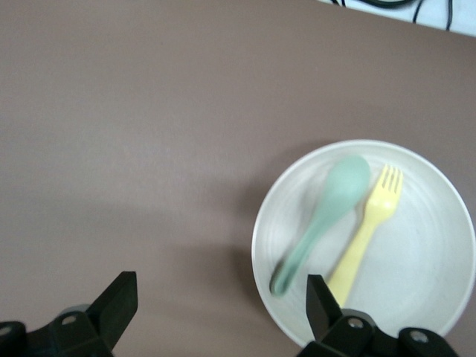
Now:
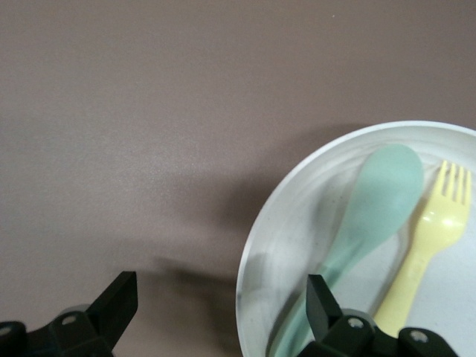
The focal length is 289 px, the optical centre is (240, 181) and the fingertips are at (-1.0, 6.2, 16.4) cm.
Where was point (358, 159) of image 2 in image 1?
[330, 164]
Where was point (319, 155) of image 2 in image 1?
[304, 161]
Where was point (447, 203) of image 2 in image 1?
[385, 192]
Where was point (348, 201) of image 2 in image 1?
[322, 192]
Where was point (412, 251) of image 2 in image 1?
[364, 222]
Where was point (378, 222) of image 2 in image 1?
[340, 204]
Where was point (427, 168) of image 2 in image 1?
[375, 170]
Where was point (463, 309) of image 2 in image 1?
[396, 260]
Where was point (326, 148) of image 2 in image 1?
[308, 157]
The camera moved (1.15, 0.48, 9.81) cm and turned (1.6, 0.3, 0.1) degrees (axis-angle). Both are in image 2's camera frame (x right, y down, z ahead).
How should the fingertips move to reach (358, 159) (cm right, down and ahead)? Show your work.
In image 1: (330, 164)
Lens distortion: small
With the camera's turn undone = (330, 164) rotated by (-1.6, -0.3, -0.1) degrees = (328, 172)
Parallax in x = 328 − 358 = -30 px
Pixels from centre = 328 − 240 = 88 px
Depth = (focal length × move right − pixels from centre × move ahead) ÷ parallax = (289 × 1.15 − 88 × 9.81) ÷ (-30) = (332.35 − 863.28) ÷ (-30) = -530.93 ÷ (-30) = 17.7 cm
Right of the camera = (x − centre x) × depth ÷ focal length = (358 − 240) × 17.7 ÷ 289 = 7.2 cm
Down from the camera = (y − centre y) × depth ÷ focal length = (159 − 181) × 17.7 ÷ 289 = -1.3 cm
Offset = (right, down, depth) − fingertips = (7.2, -1.3, 17.7) − (-1.0, 6.2, 16.4) = (8.2, -7.5, 1.3) cm
If I closed now, would that point be between the fingertips? no
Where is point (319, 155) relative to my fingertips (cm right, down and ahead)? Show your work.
In image 1: (304, 161)
Lens distortion: small
With the camera's turn undone = (304, 161) rotated by (-1.6, -0.3, -0.1) degrees = (302, 169)
Parallax in x = 302 − 319 = -17 px
Pixels from centre = 302 − 240 = 62 px
Depth = (focal length × move right − pixels from centre × move ahead) ÷ parallax = (289 × 1.15 − 62 × 9.81) ÷ (-17) = (332.35 − 608.22) ÷ (-17) = -275.87 ÷ (-17) = 16.2 cm
Right of the camera = (x − centre x) × depth ÷ focal length = (319 − 240) × 16.2 ÷ 289 = 4.4 cm
Down from the camera = (y − centre y) × depth ÷ focal length = (155 − 181) × 16.2 ÷ 289 = -1.5 cm
Offset = (right, down, depth) − fingertips = (4.4, -1.5, 16.2) − (-1.0, 6.2, 16.4) = (5.4, -7.7, -0.2) cm
If I closed now, would that point be between the fingertips? no
